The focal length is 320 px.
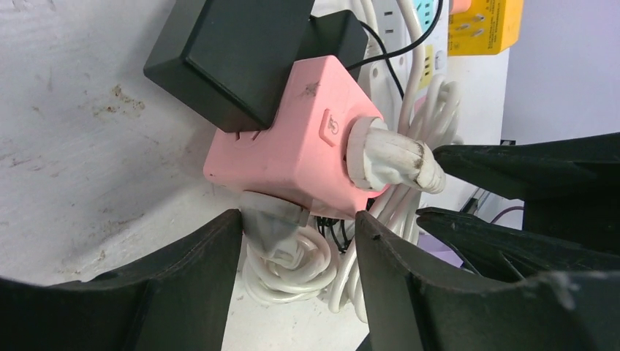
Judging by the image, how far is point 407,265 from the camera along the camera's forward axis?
81mm

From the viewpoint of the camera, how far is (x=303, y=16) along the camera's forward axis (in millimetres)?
136

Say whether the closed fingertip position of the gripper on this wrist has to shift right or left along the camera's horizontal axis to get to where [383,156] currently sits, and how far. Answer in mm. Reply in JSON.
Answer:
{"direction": "right", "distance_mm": 36}

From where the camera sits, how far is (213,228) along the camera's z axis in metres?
0.115

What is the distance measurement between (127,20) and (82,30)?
18 millimetres

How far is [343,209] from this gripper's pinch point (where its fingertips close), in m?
0.023

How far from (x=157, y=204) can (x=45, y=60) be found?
3.06 inches

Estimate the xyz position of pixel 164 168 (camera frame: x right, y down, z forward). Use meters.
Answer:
(-0.075, -0.006, 0.164)

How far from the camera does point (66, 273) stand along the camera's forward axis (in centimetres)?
14.3

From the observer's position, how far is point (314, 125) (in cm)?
12.2

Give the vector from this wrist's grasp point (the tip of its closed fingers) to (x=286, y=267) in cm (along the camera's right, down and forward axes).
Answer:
(-0.6, 2.8, 1.3)

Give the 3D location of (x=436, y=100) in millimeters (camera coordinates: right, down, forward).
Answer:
(81, -50, 199)

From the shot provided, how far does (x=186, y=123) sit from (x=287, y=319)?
7.36 inches

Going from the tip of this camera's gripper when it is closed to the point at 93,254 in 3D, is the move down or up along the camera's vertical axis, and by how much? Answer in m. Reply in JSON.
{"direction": "down", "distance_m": 0.019}

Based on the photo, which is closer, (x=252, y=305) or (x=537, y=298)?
(x=537, y=298)

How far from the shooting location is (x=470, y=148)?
0.163 metres

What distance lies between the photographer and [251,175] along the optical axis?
0.125 meters

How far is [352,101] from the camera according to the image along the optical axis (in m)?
0.138

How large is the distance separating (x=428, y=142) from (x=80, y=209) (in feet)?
0.615

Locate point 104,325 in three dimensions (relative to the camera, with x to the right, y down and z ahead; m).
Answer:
(-0.035, 0.025, 0.054)

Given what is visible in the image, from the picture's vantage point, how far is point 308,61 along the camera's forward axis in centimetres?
13.0

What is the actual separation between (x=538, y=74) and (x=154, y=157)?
681mm

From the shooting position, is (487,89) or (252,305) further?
(487,89)

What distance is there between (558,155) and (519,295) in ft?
0.485

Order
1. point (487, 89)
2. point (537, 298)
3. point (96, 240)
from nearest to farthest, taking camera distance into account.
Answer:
point (537, 298)
point (96, 240)
point (487, 89)

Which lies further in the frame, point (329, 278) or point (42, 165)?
point (329, 278)

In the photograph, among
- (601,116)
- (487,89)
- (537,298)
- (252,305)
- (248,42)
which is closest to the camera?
(537,298)
